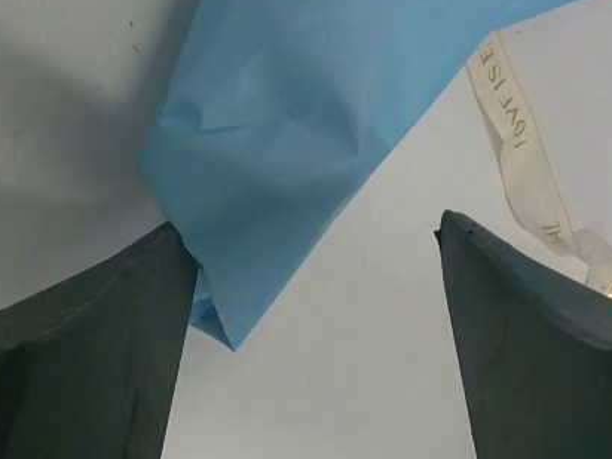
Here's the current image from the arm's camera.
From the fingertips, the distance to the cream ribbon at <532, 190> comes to 21.3cm.
